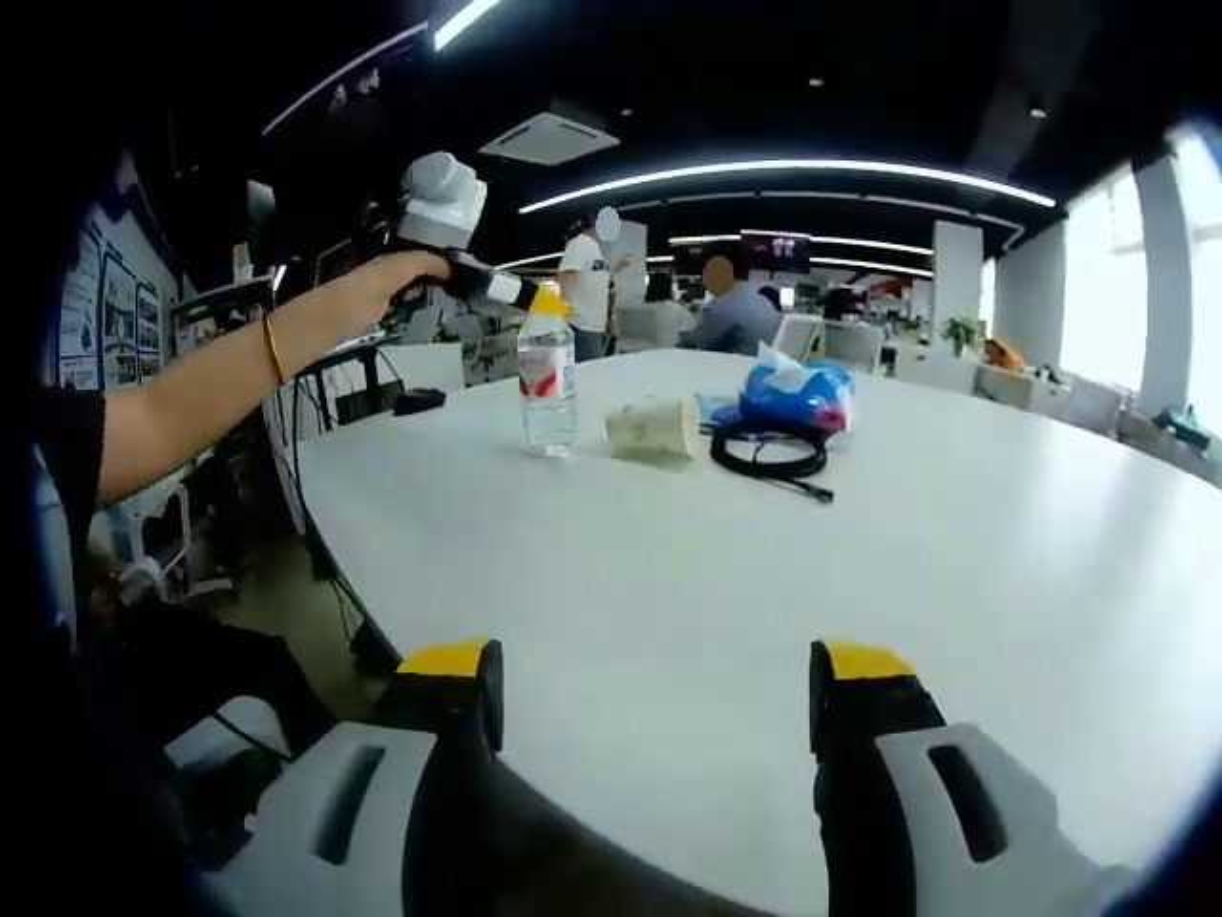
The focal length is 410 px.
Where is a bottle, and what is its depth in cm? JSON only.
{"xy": [545, 339], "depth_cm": 37.0}
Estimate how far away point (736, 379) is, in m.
0.84
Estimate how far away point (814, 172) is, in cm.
367.8
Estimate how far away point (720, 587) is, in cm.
22.8
